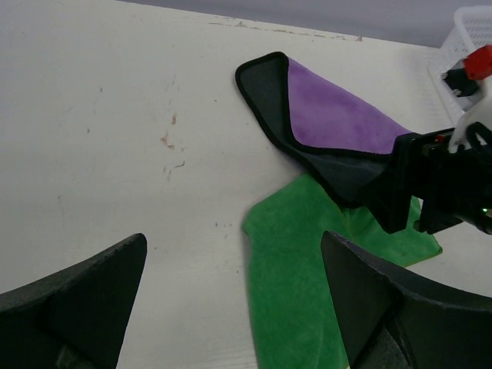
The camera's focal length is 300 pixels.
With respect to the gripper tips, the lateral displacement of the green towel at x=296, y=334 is 2.4 inches right.
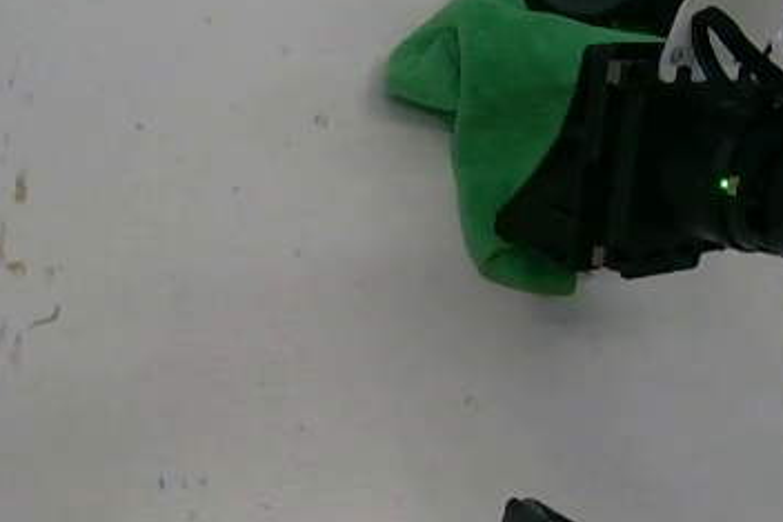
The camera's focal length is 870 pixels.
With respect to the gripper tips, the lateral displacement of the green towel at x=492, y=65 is 4.4 inches right.
